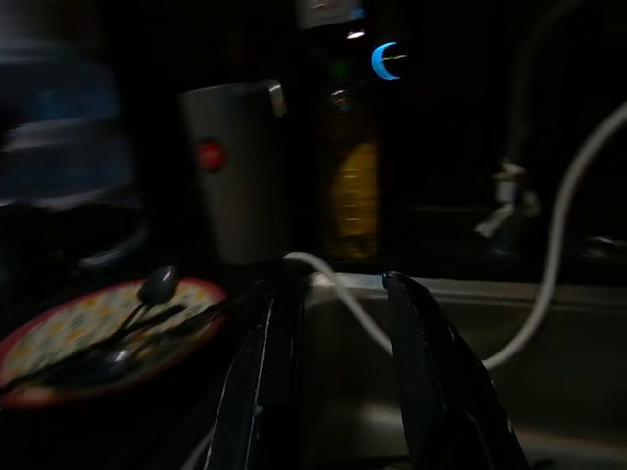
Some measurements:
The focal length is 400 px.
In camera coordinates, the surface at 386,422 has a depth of 52 centimeters.
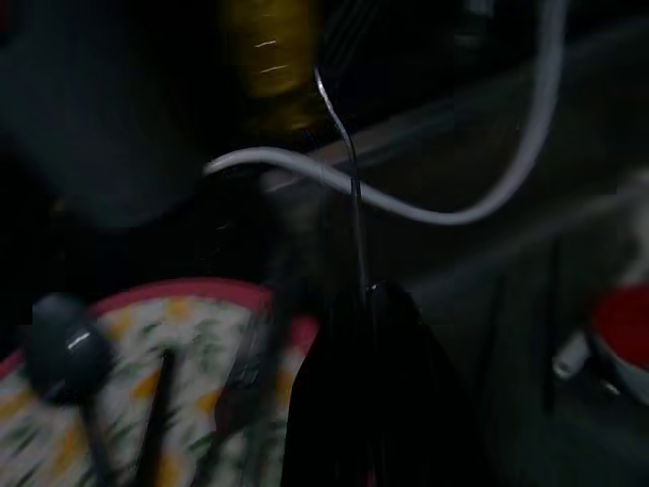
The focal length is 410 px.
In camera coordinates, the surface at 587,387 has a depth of 38 centimeters.
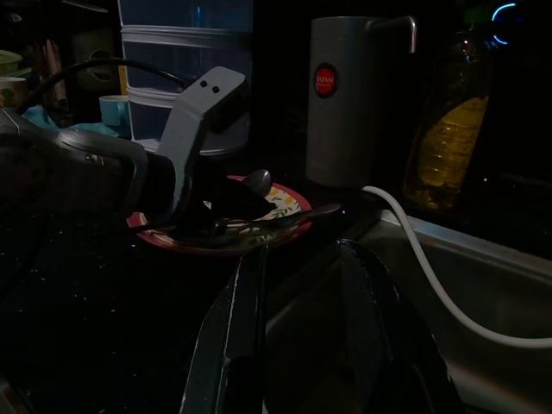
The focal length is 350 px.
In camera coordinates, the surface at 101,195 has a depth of 25 centimeters.
